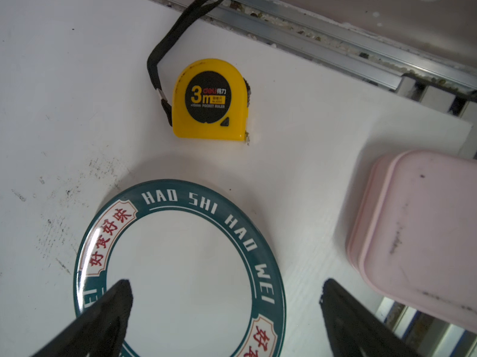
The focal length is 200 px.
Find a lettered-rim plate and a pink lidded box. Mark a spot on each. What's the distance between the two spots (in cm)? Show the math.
Lettered-rim plate: pixel (183, 267), depth ≈ 17.8 cm
Pink lidded box: pixel (439, 234), depth ≈ 11.7 cm
Difference in the image plane ≈ 16.7 cm
Depth difference = 17.8 − 11.7 = 6.1 cm
Straight-line distance = √(difference in the image plane² + depth difference²) = √(16.7² + 6.1²) = 17.8 cm
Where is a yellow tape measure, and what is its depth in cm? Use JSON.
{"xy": [210, 101], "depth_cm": 14.6}
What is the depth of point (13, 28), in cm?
21.3
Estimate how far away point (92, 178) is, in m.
0.196
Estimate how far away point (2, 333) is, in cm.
21.6
